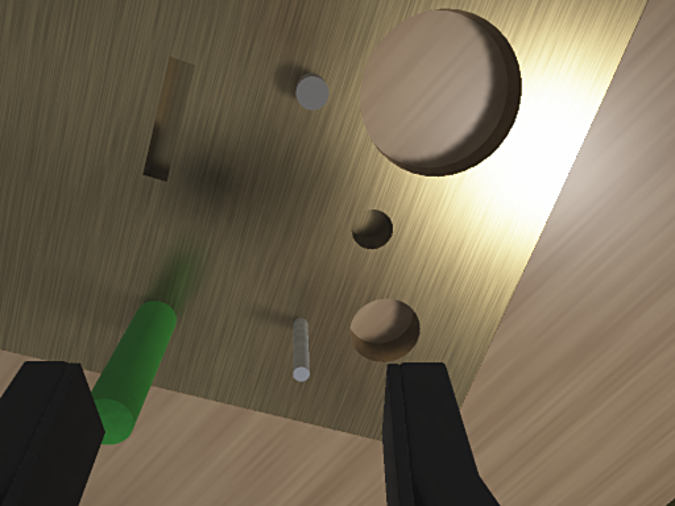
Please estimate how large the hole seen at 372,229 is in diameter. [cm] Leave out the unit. 1.5
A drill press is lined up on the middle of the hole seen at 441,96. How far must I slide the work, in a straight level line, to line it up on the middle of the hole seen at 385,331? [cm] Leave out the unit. 8.8
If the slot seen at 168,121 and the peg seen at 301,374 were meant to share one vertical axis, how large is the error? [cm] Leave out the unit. 8.6
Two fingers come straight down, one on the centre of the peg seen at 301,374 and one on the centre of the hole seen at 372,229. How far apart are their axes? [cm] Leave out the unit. 4.5
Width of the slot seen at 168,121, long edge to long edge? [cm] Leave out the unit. 0.8
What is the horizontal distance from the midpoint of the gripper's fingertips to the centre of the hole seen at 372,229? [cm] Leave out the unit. 3.8
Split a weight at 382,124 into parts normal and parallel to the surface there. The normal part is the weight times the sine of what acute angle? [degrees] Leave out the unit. 90
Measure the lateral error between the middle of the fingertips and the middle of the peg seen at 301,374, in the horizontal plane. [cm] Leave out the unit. 3.9
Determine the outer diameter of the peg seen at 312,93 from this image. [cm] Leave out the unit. 1.0
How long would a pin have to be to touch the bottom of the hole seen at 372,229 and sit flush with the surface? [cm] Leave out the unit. 1.3
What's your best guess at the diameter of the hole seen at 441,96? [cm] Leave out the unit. 5.4
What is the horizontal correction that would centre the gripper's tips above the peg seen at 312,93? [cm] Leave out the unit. 5.1
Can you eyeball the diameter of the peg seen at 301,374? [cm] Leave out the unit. 0.5
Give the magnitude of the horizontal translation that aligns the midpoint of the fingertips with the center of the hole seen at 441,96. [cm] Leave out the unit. 7.5
